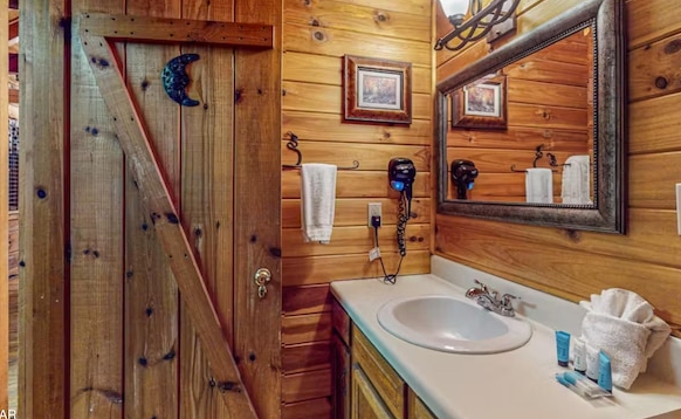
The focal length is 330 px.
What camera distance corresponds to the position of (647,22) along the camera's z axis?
30.9 inches

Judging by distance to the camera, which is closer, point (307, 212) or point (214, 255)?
point (214, 255)

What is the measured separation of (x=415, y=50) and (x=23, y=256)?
5.78ft

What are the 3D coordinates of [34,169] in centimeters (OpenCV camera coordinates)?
(-95, -13, 103)

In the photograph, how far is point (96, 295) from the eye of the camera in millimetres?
1075

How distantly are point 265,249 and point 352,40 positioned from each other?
1059mm

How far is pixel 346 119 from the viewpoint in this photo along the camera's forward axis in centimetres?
153

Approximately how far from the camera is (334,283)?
5.04ft

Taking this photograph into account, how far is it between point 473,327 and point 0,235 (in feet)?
4.23

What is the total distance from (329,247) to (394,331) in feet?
2.10

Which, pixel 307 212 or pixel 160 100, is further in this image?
pixel 307 212

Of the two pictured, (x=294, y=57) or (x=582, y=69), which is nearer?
(x=582, y=69)

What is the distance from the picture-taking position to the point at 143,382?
3.68 feet

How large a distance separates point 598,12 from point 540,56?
205 millimetres

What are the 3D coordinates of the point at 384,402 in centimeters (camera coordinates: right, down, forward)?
(13, 56, 97)

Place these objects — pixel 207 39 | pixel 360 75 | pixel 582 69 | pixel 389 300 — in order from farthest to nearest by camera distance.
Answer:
pixel 360 75, pixel 389 300, pixel 207 39, pixel 582 69

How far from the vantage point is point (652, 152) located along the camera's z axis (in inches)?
30.8

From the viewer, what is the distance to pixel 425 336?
0.93 metres

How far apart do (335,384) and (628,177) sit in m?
1.35

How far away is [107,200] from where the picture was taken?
1068 millimetres

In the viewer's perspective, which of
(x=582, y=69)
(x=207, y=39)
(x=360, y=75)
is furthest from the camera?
(x=360, y=75)

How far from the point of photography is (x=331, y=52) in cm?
152

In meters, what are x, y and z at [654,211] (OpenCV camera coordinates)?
(0.75, 0.00, 0.78)
